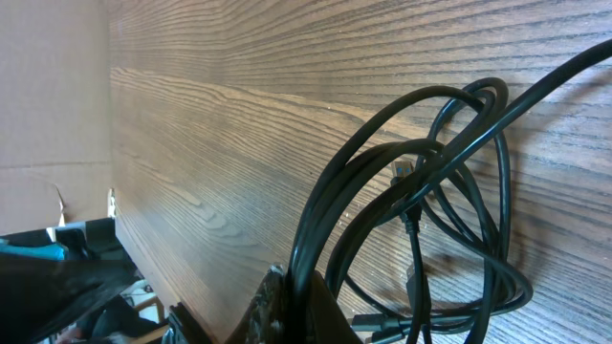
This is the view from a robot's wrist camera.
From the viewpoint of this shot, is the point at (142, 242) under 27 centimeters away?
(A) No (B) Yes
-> (A)
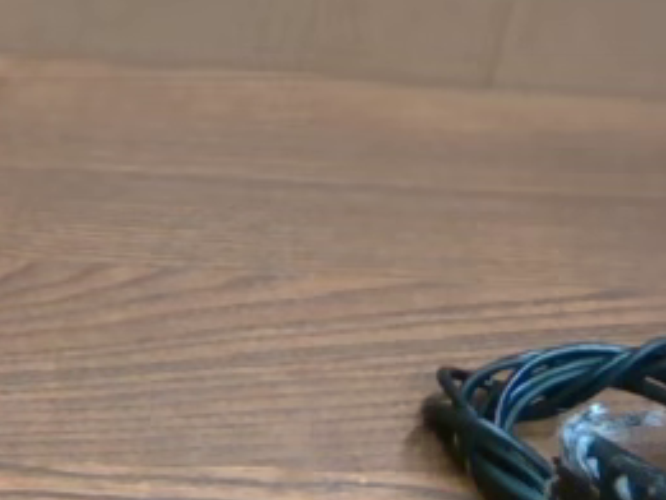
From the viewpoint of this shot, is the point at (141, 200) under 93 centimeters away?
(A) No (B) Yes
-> (B)
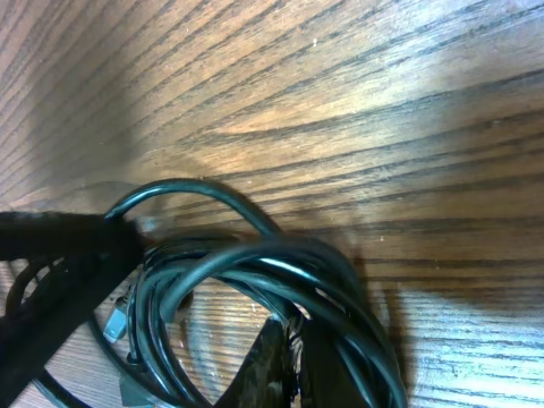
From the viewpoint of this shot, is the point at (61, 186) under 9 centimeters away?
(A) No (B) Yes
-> (A)
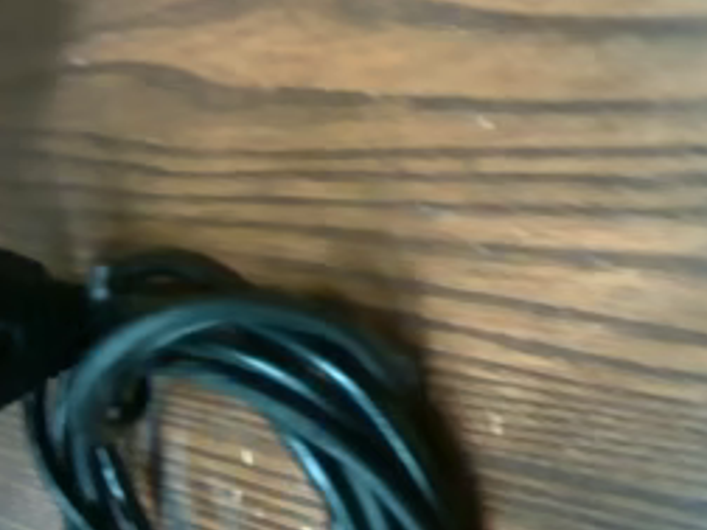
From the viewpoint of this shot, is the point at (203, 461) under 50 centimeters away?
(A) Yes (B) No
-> (A)
